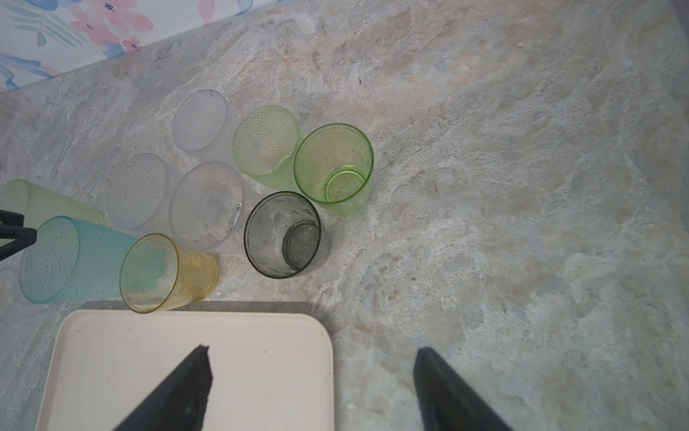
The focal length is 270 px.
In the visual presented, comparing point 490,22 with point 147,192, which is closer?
point 147,192

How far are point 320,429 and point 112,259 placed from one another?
0.870 feet

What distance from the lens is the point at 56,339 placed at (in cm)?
32.3

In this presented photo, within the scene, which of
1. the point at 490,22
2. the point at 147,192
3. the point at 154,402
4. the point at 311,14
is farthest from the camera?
the point at 311,14

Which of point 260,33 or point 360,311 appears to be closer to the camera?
point 360,311

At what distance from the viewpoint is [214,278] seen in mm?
310

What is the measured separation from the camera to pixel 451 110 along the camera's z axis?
12.50 inches

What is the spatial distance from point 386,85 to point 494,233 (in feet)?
0.656

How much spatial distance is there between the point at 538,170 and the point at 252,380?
1.158 ft

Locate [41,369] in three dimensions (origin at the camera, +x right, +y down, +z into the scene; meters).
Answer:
(-0.423, 0.201, 0.333)

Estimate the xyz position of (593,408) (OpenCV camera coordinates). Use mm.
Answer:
(192, 140, 240)

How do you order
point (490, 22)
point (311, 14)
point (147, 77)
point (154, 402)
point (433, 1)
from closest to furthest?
point (154, 402)
point (490, 22)
point (433, 1)
point (311, 14)
point (147, 77)

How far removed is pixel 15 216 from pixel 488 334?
1.550 feet

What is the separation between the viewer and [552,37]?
317 millimetres

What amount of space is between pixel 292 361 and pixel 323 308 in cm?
5.9

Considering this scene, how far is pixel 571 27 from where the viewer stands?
315mm

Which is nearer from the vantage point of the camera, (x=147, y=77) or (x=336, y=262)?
(x=336, y=262)

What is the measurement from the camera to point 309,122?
0.349 m

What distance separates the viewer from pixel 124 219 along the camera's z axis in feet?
0.811

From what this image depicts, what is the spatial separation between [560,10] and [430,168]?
21.9cm

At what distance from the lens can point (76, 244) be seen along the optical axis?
230 millimetres

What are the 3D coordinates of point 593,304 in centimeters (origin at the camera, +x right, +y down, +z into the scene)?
(20.7, 6.9, 25.6)

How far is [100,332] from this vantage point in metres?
0.327
